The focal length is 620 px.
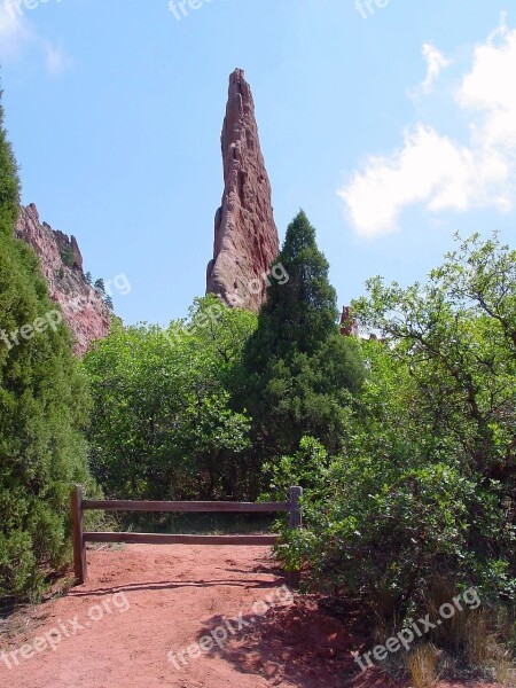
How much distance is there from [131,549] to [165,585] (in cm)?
152

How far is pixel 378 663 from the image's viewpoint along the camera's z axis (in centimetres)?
561

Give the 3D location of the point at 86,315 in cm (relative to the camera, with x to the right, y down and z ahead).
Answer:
(-1626, -266, 5838)

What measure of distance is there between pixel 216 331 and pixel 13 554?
425 inches

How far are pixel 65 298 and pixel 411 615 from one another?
50783mm

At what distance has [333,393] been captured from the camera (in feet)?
42.0

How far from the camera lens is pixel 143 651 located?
5.48 metres

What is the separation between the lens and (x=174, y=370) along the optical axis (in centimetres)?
1302

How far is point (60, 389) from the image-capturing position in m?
7.39

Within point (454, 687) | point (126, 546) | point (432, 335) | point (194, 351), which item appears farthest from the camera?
point (194, 351)

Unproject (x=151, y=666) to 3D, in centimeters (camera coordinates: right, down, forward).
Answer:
(-90, 275, 523)

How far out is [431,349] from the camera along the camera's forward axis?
6824mm

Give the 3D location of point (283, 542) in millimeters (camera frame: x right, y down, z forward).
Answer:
(297, 2287, 7074)

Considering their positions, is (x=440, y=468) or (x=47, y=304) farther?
(x=47, y=304)

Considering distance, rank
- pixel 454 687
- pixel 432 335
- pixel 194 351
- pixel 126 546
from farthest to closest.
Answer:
pixel 194 351, pixel 126 546, pixel 432 335, pixel 454 687

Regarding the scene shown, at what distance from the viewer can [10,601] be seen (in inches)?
269

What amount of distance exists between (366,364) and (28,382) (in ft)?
29.7

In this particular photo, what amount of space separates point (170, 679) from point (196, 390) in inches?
336

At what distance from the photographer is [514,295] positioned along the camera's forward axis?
6641mm

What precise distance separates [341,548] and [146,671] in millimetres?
2026

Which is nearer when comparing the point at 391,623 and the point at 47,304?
the point at 391,623

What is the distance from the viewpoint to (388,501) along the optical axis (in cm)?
569

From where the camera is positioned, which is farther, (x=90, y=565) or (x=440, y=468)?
(x=90, y=565)
